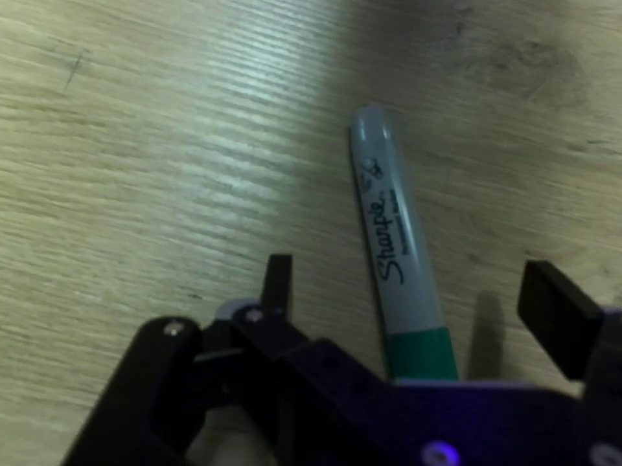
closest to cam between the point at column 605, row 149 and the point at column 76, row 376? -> The point at column 76, row 376
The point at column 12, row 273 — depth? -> 0.164 metres
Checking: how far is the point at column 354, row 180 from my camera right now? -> 0.189 metres
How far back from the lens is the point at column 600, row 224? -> 0.198 metres
